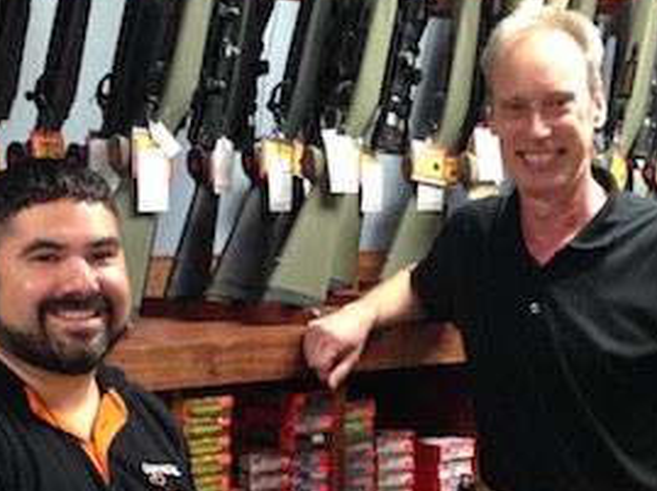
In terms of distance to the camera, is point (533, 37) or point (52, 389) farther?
point (533, 37)

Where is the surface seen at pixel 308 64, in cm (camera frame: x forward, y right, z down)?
(268, -4, -36)

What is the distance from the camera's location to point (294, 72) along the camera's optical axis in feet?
8.76

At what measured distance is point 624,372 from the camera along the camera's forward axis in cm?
213

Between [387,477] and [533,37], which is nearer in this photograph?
[533,37]

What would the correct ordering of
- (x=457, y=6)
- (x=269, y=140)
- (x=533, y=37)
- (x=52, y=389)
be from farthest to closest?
(x=457, y=6), (x=269, y=140), (x=533, y=37), (x=52, y=389)

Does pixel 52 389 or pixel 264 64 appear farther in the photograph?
pixel 264 64

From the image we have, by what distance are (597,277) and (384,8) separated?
0.81 metres

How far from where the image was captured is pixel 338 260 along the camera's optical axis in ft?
8.70

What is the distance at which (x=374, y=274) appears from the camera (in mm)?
3346

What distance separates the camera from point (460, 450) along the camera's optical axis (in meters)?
2.70

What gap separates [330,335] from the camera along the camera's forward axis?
2306 millimetres

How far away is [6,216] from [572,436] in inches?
39.9

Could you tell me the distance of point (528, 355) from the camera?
2186mm

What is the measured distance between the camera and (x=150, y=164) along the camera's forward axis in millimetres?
2325

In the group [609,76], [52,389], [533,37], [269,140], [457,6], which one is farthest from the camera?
[609,76]

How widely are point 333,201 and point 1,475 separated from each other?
48.4 inches

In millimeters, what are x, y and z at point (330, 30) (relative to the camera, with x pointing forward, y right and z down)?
(2710, 5, -431)

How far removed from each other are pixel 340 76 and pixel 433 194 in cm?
33

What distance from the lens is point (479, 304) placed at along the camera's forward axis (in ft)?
7.49

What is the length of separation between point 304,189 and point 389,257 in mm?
286

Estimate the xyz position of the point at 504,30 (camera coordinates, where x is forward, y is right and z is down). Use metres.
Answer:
(2.19, 0.28, -0.35)

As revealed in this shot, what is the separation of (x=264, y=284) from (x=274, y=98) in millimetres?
460
